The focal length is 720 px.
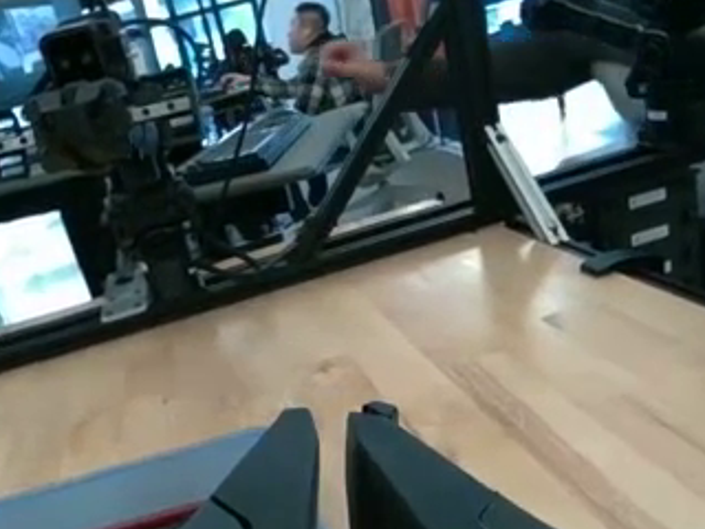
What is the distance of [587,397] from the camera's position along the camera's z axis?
453 mm

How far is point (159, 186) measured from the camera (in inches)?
27.60

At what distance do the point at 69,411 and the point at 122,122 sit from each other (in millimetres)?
255

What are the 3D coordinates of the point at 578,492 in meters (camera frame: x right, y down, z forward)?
(0.113, 0.116, 0.372)

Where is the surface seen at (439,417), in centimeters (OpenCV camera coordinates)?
(5.4, 9.8, 46.1)

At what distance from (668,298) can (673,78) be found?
34.2cm

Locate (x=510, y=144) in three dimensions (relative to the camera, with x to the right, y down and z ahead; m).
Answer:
(0.157, -0.122, 0.765)

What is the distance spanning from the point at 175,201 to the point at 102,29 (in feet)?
0.656

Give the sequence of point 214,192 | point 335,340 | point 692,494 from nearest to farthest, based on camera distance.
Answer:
point 692,494
point 335,340
point 214,192

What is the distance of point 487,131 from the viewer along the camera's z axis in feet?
2.537

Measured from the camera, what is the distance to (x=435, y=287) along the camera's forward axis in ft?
2.232

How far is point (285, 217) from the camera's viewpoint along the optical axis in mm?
1068

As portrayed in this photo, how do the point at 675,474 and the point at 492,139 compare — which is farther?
the point at 492,139

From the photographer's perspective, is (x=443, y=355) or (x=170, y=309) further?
(x=170, y=309)

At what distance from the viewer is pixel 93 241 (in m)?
1.104

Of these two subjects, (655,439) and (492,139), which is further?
(492,139)

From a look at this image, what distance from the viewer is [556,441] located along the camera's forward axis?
41.6 cm

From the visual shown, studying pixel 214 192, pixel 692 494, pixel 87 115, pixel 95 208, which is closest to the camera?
pixel 692 494

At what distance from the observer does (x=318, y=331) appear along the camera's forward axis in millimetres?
643

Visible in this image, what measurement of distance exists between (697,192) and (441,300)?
0.458 meters

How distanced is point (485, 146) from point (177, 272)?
35.2 centimetres

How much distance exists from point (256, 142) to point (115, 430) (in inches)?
26.39

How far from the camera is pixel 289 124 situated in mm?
1303
